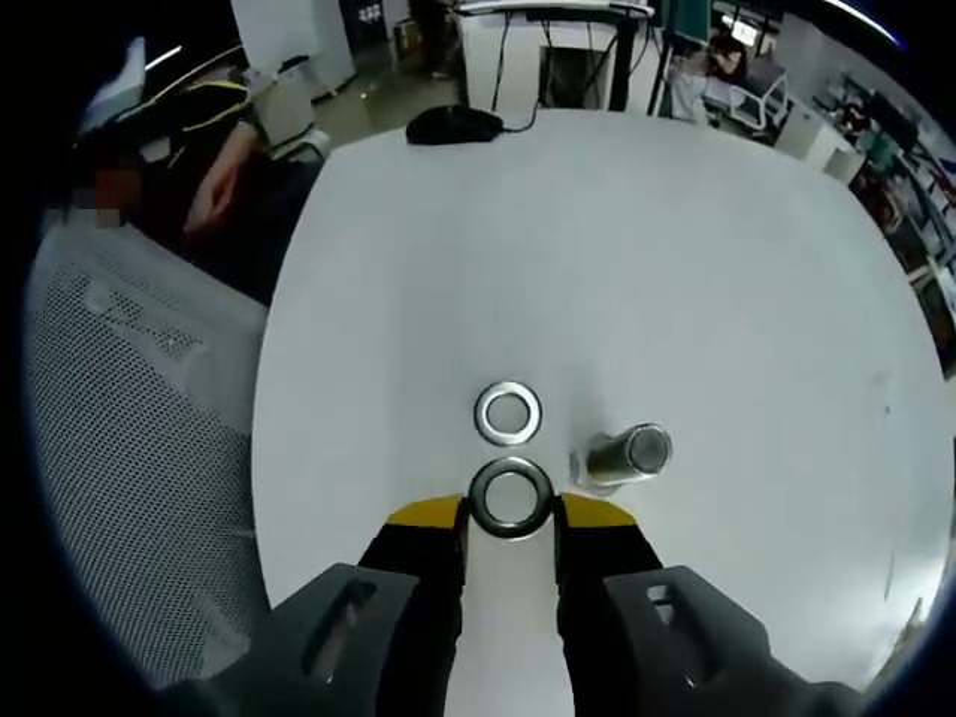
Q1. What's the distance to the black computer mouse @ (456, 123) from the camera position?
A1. Approx. 28 cm.

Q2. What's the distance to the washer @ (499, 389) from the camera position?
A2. Approx. 17 cm.

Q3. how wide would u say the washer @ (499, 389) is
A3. Approx. 4 cm.

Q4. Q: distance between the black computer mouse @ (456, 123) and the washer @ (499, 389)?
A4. Approx. 30 cm.

